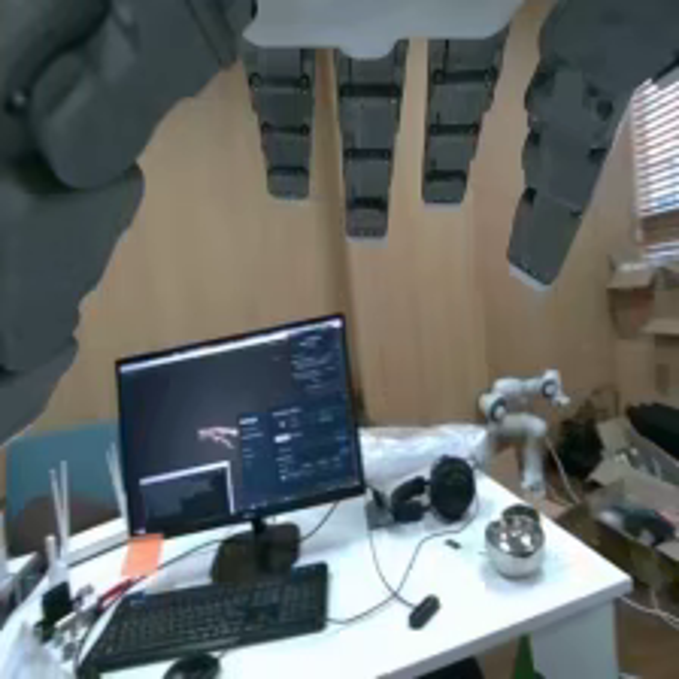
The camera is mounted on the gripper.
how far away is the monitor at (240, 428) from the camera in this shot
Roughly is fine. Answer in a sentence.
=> The camera is 3 feet from the monitor at (240, 428).
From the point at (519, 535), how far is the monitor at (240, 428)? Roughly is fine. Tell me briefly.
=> About 2 feet apart.
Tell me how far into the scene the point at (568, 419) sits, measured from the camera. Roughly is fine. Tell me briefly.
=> Close to 10 feet.
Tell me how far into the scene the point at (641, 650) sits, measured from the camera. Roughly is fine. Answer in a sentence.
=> It's 5 feet away.
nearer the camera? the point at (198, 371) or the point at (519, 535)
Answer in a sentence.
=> The point at (519, 535) sits closer.
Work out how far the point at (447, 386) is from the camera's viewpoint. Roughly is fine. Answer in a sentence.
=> The camera is 8 feet from the point at (447, 386).
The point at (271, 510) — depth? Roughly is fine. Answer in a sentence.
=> I'd say 3 feet.
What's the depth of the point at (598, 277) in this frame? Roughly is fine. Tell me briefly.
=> Depth: 10 feet.
